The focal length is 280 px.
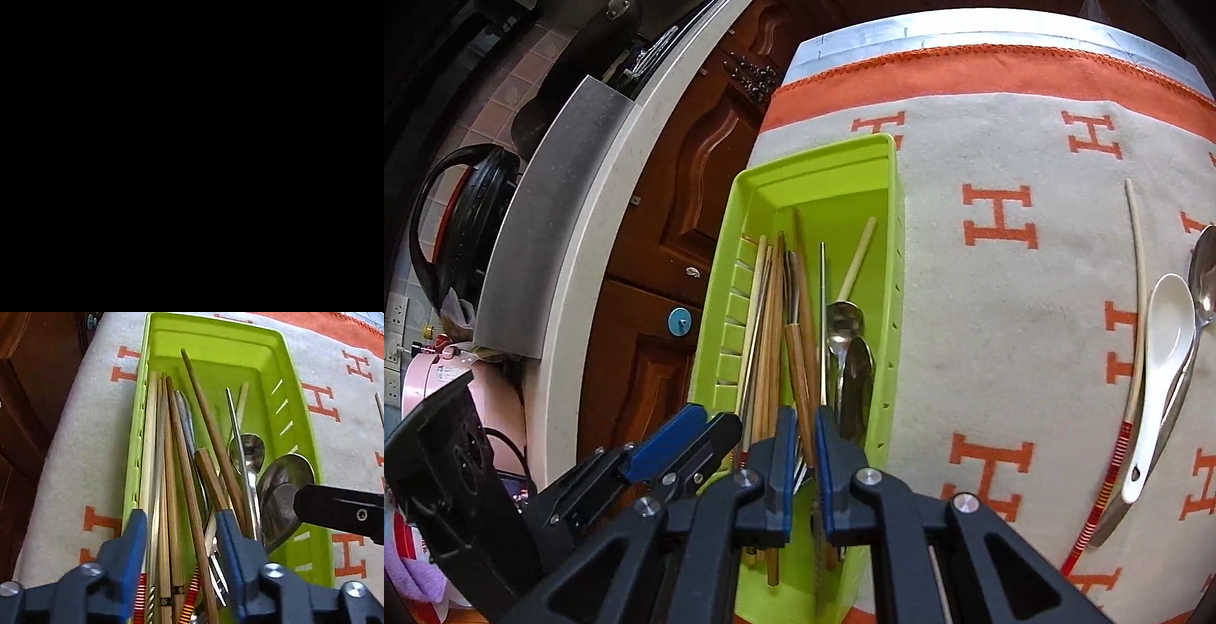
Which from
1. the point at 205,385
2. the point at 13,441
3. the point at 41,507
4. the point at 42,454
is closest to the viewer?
the point at 41,507

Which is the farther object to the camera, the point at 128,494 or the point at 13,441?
the point at 13,441

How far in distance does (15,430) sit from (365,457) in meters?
0.42

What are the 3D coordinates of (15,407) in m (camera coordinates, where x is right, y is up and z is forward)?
(-0.238, 0.078, 0.310)

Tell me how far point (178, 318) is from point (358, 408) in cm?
21.0

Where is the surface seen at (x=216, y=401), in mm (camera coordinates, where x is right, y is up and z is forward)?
(20, 54, 221)

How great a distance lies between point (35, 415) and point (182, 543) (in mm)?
341

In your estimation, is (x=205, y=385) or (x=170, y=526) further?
(x=205, y=385)

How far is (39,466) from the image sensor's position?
1.357 ft

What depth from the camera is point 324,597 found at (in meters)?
0.07

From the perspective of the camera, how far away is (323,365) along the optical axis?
0.27 metres

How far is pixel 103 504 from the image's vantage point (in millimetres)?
174

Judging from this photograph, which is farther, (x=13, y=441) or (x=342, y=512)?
(x=13, y=441)

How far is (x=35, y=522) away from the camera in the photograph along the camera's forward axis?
16.3cm

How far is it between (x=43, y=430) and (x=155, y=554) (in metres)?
0.36

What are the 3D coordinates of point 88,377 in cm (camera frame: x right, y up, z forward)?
(-8.6, 7.6, 21.2)

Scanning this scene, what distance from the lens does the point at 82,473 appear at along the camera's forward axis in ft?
0.59

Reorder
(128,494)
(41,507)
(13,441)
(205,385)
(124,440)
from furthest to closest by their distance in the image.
1. (13,441)
2. (205,385)
3. (124,440)
4. (41,507)
5. (128,494)

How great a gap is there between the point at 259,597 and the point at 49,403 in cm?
46.0

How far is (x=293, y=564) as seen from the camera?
0.17 m

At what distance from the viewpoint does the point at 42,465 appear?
42.7 centimetres

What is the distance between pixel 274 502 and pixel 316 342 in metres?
0.24

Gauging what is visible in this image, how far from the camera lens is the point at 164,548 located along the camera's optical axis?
0.16 m
